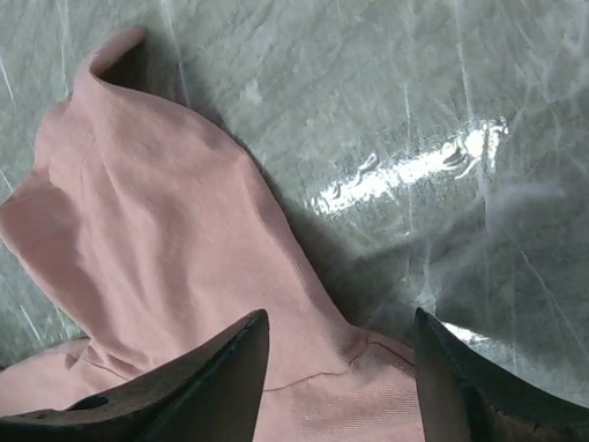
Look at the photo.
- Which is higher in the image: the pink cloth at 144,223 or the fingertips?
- The pink cloth at 144,223.
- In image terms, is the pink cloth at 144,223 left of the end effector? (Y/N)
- Y.
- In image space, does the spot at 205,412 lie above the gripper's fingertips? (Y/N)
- N.
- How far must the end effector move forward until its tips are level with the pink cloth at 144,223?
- About 2.3 inches.
